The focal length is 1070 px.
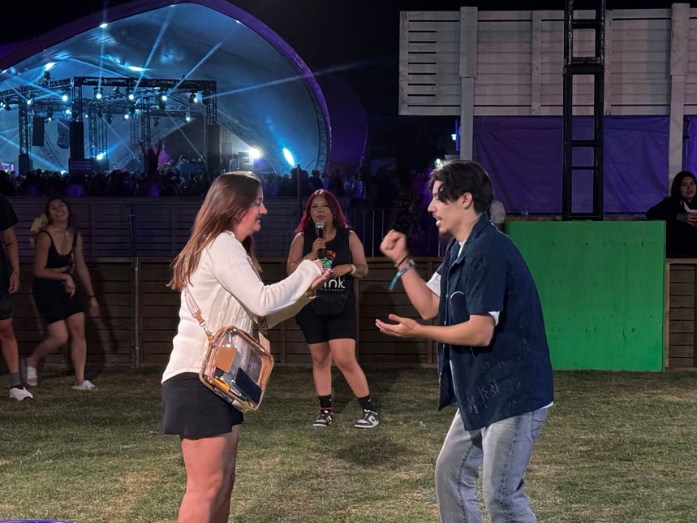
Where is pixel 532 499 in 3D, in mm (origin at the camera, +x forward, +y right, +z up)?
(6462, 1114, -1440)

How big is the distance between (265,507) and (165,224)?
1315 cm

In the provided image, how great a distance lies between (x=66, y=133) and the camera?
1563 inches

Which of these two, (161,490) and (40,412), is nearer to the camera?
(161,490)

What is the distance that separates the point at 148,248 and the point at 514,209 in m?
6.35

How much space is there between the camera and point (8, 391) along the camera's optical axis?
1047 centimetres

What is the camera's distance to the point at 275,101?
3995cm

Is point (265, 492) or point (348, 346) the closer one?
point (265, 492)

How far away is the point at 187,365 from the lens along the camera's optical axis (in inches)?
170

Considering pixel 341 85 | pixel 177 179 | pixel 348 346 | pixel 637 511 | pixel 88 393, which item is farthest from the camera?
pixel 341 85

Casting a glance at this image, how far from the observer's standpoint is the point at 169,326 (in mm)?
12159

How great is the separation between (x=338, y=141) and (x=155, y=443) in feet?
110

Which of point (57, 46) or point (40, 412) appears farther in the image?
point (57, 46)

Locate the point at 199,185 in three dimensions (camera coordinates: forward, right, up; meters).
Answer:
(23.06, -3.21, 1.63)

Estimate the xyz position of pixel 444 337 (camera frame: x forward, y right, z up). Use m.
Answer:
(4.20, 0.38, -0.30)

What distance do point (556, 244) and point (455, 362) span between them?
25.4ft

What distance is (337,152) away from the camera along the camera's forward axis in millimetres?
40931

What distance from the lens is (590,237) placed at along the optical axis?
11.9 metres

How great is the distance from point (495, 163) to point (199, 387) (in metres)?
14.4

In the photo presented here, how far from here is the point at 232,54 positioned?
37713 millimetres

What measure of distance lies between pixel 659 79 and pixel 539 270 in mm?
4347

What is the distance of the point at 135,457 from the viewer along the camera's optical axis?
7603 millimetres

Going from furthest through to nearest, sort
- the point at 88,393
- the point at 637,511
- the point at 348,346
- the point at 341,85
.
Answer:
the point at 341,85 → the point at 88,393 → the point at 348,346 → the point at 637,511
